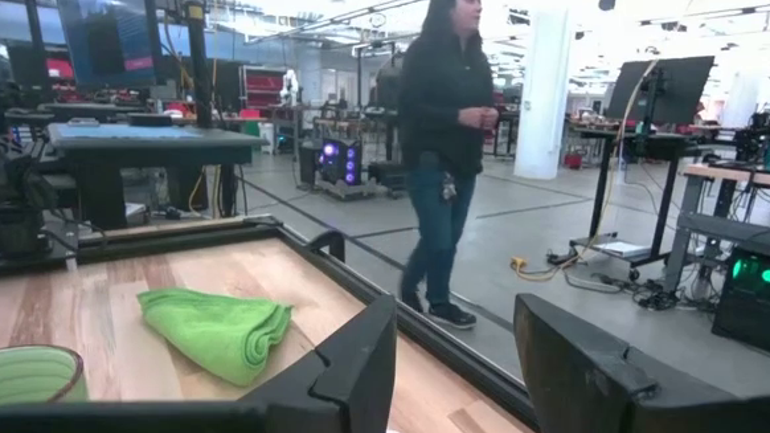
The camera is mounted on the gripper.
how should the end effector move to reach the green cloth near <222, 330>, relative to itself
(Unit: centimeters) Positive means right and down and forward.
[-19.9, +18.1, +26.5]
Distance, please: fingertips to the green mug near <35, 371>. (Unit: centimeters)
27.7
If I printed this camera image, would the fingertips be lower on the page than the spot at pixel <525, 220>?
yes
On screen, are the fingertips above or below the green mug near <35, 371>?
above
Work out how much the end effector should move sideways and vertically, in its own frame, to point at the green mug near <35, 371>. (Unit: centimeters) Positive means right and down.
[-23.2, +10.6]
